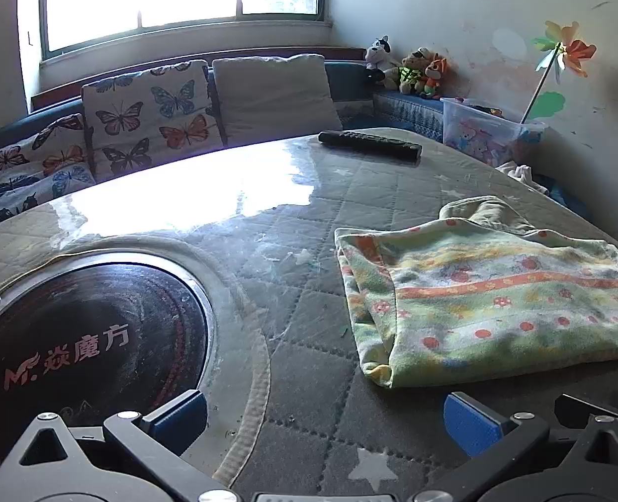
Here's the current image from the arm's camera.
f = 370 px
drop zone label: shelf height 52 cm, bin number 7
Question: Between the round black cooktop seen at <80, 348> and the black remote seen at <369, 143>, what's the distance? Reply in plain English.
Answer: ~0.484 metres

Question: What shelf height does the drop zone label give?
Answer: 52 cm

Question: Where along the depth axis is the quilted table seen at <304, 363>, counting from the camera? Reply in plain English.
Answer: About 0.218 metres from the camera.

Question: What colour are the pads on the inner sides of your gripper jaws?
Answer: The pads on your gripper jaws are blue.

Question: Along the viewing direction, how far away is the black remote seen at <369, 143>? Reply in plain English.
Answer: It's about 0.558 metres away.

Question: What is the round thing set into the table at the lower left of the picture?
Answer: A black cooktop

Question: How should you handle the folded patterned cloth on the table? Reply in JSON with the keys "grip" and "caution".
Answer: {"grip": "pinch several layers together near a folded edge", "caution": "lift slowly and keep it level so it does not unfold"}

